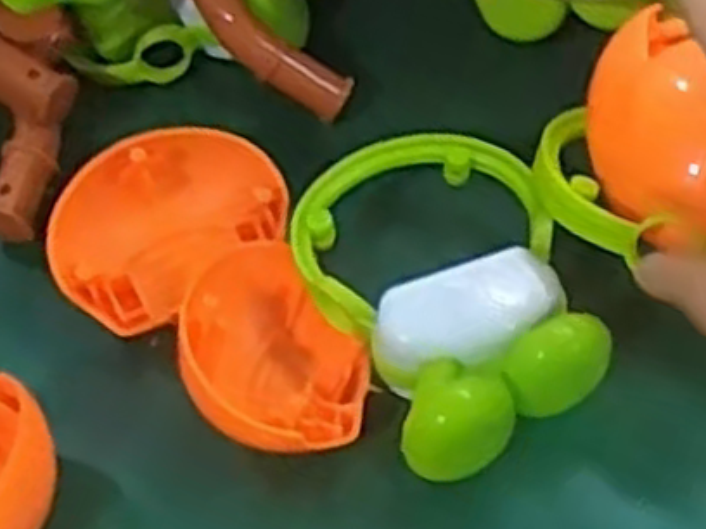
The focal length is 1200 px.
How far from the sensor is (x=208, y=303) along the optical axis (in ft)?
1.430

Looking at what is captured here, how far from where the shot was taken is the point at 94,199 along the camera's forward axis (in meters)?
0.479

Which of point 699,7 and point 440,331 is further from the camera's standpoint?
point 440,331

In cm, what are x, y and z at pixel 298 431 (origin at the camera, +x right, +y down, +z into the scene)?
(-1.9, 5.7, 41.2)

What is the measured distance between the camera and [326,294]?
44.1cm

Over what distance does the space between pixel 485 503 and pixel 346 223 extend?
140 millimetres

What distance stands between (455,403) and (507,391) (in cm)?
2.1

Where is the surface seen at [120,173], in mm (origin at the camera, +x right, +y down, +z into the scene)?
(-90, -35, 487)

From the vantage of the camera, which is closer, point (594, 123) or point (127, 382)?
point (594, 123)

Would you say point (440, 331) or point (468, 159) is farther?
point (468, 159)

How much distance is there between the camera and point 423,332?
16.72 inches

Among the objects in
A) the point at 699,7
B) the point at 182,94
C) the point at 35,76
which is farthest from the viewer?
the point at 182,94

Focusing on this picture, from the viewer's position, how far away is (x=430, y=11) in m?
0.599

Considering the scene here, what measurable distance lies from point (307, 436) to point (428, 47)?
25.7 cm

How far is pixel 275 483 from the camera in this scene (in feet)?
1.449

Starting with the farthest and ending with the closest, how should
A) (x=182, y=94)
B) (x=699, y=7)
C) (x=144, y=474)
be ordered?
(x=182, y=94) > (x=144, y=474) > (x=699, y=7)

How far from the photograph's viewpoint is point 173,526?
442 mm

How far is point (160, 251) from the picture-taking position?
49.3 centimetres

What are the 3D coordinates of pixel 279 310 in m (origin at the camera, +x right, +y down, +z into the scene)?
(-0.029, 0.018, 0.476)

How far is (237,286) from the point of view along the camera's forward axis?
0.462m

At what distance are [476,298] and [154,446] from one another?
13.6cm

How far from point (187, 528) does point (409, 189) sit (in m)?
0.168

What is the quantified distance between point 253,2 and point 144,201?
10.1 centimetres
